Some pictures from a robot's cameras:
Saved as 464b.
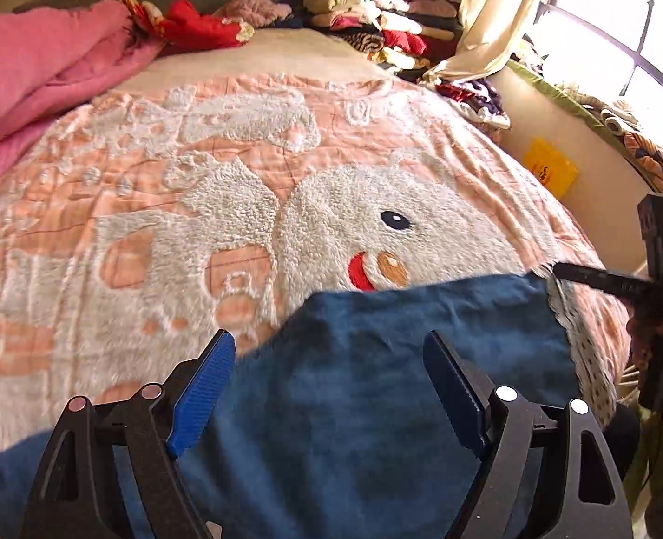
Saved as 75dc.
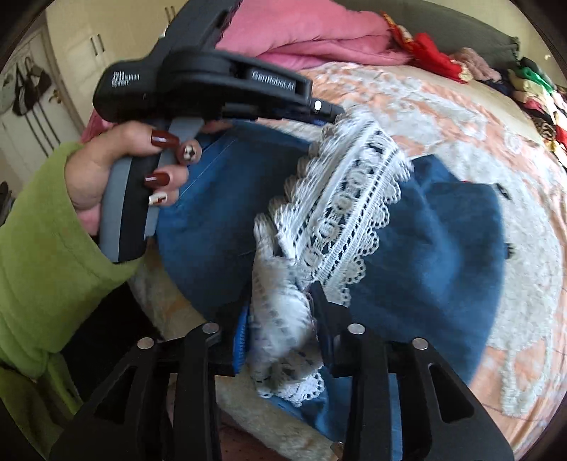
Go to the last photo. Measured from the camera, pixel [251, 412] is 120mm away.
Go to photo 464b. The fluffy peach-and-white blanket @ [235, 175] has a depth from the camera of 255mm.
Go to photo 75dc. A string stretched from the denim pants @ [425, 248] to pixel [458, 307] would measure 50mm.
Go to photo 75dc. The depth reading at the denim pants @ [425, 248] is 126mm.
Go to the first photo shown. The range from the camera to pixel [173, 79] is 456mm.
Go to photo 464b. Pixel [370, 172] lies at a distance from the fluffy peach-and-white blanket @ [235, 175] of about 148mm.
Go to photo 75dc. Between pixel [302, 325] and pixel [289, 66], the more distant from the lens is pixel [289, 66].
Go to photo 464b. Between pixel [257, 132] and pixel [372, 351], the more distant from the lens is pixel [257, 132].
